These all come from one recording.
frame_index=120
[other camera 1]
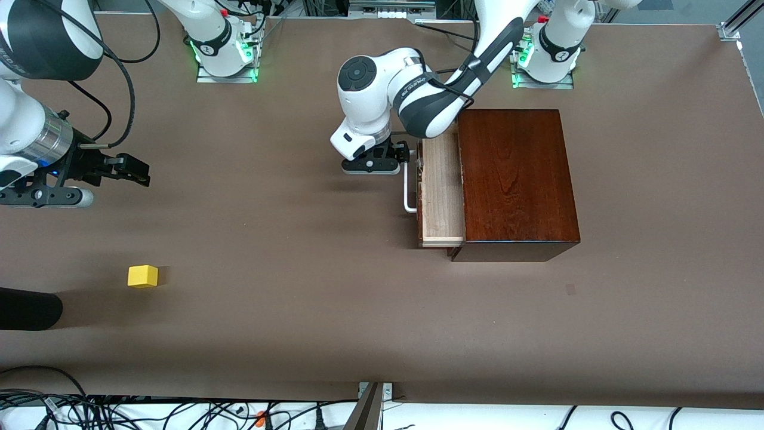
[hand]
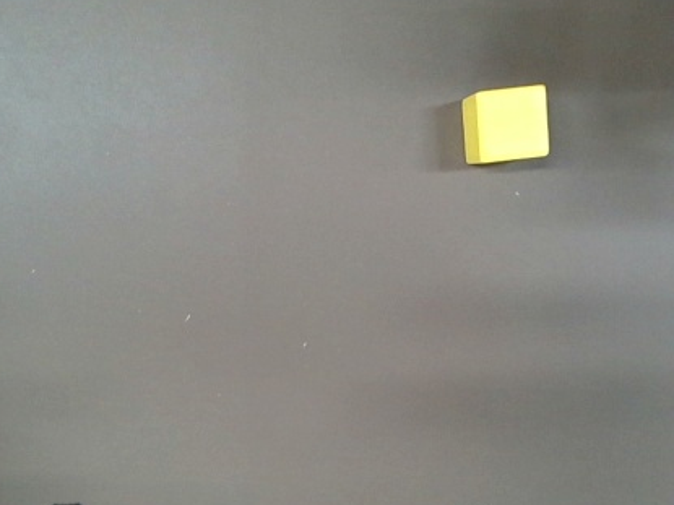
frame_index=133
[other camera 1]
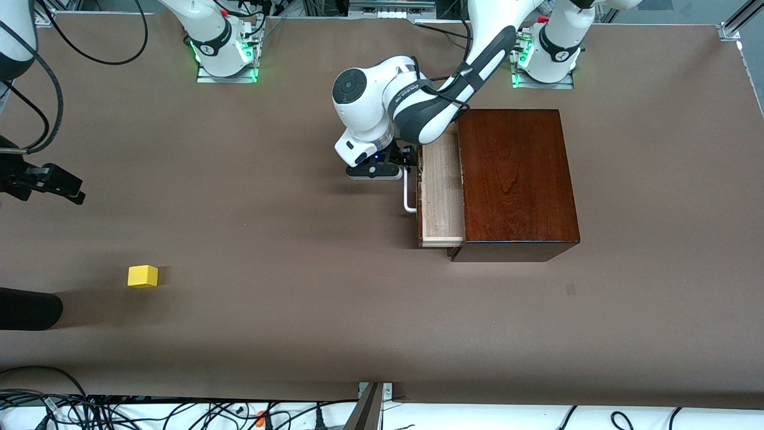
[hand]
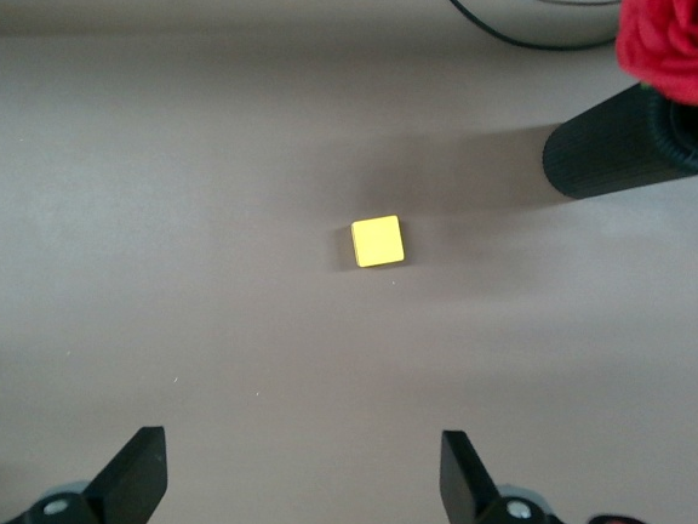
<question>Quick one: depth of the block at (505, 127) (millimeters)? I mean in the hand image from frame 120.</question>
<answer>Depth: 455 mm.</answer>
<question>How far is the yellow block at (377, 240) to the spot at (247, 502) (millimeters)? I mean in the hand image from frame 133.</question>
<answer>I'd say 358 mm.</answer>
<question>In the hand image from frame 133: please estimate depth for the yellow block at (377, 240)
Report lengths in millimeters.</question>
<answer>Looks like 513 mm.</answer>
